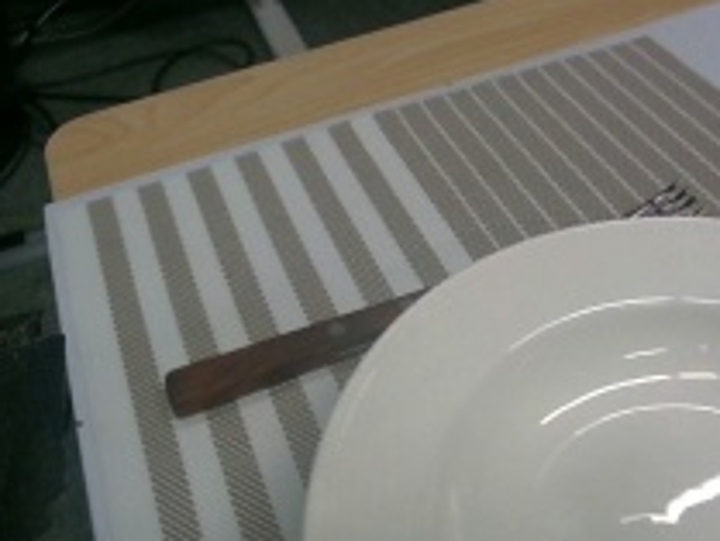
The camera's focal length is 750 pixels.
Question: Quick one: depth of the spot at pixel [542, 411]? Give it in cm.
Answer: about 22.3 centimetres

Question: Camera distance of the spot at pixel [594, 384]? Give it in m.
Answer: about 0.229 metres

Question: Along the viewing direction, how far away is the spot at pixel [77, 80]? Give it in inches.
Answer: about 61.0 inches

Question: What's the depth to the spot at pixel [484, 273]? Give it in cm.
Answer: about 23.7 centimetres

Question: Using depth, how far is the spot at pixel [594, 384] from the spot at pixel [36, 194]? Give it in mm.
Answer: about 1270 millimetres

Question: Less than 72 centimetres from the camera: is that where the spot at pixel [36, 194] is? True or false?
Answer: false

